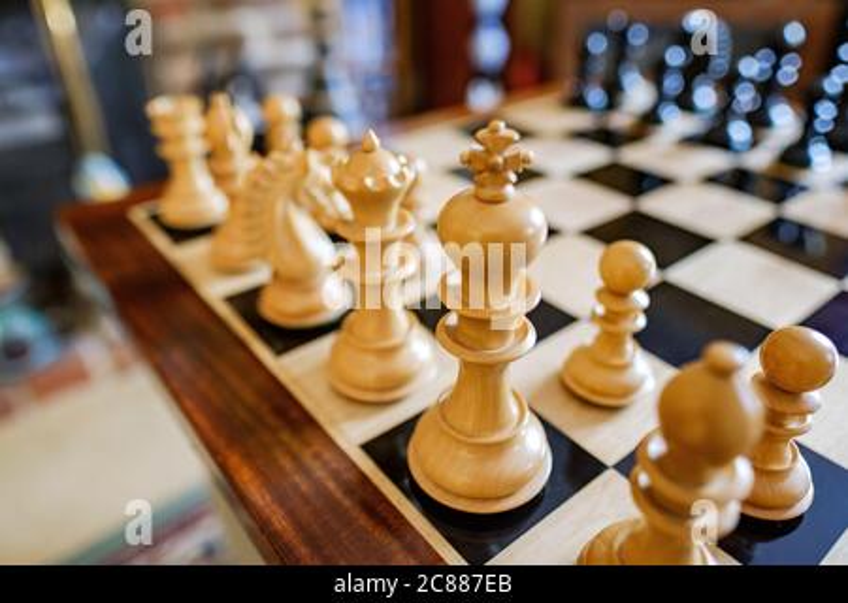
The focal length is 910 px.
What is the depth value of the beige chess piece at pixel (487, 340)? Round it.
23 cm.
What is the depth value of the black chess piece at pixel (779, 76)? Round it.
46 cm.
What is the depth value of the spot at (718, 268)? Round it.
35 cm.
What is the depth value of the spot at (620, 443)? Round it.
26 cm.
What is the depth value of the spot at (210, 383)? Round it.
30 cm.
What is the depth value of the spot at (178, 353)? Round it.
32 cm.
